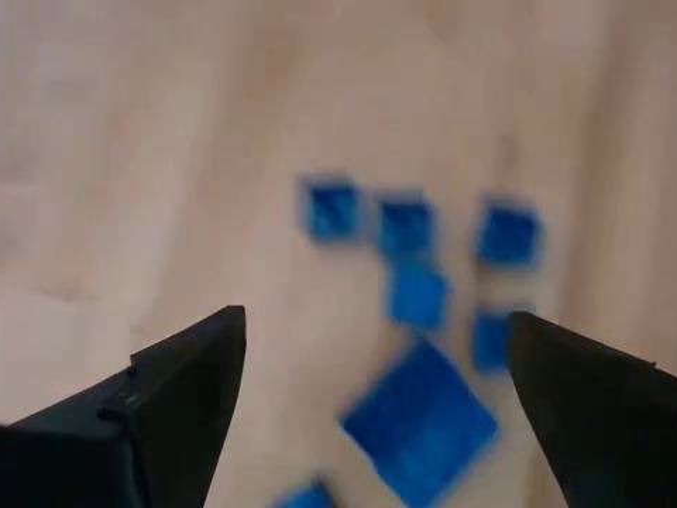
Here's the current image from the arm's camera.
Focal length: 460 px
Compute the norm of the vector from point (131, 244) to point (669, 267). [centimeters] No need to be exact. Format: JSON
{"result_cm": 33}
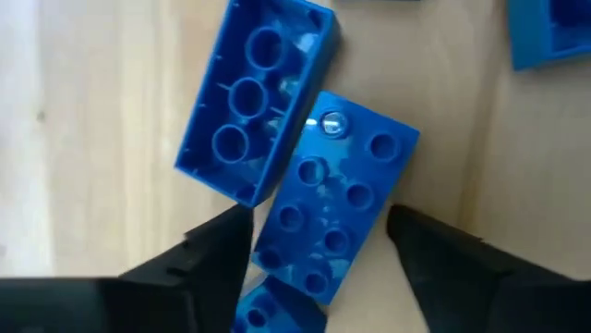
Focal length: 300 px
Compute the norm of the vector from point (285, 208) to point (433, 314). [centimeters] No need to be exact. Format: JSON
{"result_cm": 5}
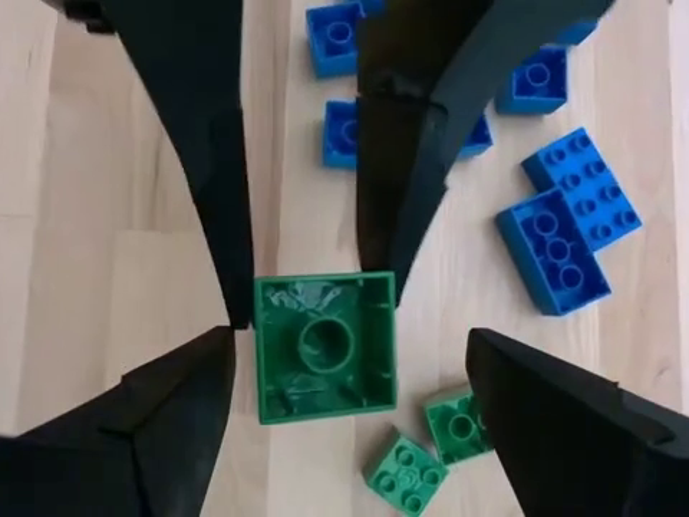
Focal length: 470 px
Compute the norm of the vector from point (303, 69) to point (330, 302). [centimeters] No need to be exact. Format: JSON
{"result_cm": 21}
